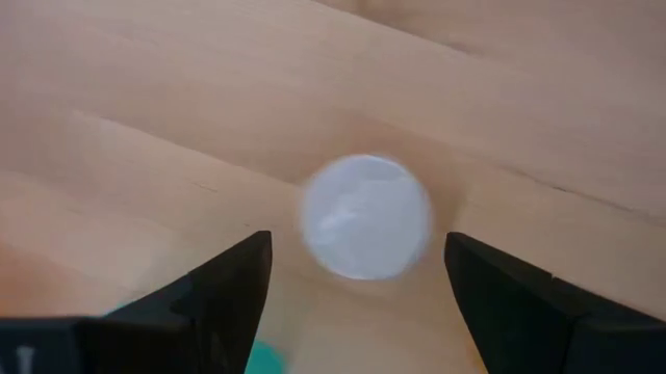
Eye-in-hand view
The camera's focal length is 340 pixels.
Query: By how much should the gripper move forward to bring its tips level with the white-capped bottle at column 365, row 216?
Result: About 14 millimeters along the axis.
